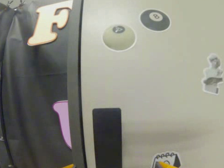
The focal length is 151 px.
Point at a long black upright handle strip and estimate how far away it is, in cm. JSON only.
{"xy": [107, 155], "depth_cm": 18.6}
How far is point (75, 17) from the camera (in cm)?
17.6
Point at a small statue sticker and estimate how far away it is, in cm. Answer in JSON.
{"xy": [213, 74], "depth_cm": 17.6}
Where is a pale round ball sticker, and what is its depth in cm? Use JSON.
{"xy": [119, 37], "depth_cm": 17.7}
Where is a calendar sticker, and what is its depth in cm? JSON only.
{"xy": [167, 158], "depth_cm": 18.4}
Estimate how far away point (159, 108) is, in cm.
18.1
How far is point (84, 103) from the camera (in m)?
0.184
